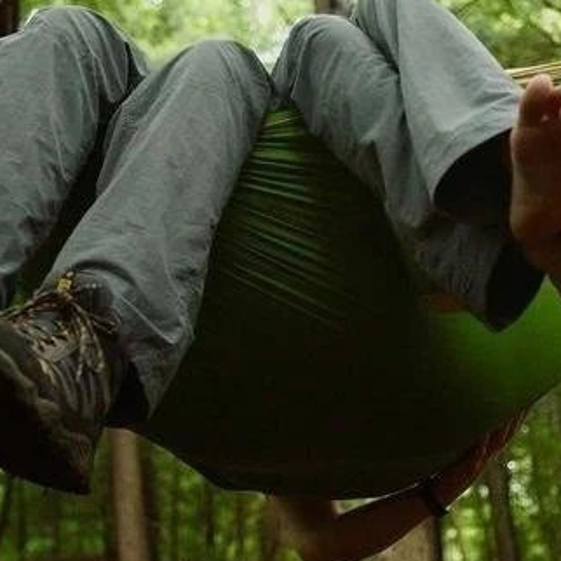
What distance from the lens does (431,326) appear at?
1.39 m

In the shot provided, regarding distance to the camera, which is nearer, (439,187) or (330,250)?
(439,187)

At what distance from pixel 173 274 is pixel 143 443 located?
749cm

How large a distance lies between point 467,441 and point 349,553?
0.29 metres

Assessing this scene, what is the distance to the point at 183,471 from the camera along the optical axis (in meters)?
11.3

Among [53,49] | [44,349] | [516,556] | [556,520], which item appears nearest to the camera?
[44,349]

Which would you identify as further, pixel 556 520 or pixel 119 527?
pixel 556 520

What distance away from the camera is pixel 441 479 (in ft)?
5.41

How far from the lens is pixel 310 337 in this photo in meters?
1.34

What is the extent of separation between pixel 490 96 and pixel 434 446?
544 mm

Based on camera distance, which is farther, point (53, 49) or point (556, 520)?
point (556, 520)

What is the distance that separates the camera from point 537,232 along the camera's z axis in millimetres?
1053

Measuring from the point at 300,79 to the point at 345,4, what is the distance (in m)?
3.07

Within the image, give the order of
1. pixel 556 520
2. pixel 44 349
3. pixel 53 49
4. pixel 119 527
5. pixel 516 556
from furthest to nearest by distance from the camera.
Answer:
pixel 556 520 → pixel 516 556 → pixel 119 527 → pixel 53 49 → pixel 44 349

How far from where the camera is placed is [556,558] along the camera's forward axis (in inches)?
516

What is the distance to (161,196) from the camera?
112 cm

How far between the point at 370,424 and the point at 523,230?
1.44 feet

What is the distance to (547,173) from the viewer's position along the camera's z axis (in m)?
1.01

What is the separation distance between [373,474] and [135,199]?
561 mm

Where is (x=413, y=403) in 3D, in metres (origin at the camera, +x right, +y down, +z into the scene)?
(0.16, 0.15, 1.42)

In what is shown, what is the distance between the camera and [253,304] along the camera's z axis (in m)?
1.30

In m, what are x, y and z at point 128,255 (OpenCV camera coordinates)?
(-0.14, -0.02, 1.05)

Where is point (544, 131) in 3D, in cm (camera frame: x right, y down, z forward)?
(22, -12, 99)
